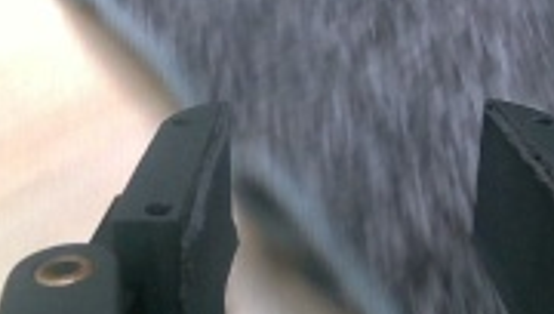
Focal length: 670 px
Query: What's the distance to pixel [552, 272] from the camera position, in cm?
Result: 7.7 cm
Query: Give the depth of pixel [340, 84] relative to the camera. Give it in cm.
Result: 13.5 cm
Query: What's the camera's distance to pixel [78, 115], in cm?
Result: 13.9 cm
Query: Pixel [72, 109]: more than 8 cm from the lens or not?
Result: yes
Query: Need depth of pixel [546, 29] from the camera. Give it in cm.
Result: 16.1 cm
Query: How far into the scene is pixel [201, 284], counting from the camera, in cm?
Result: 7.8 cm
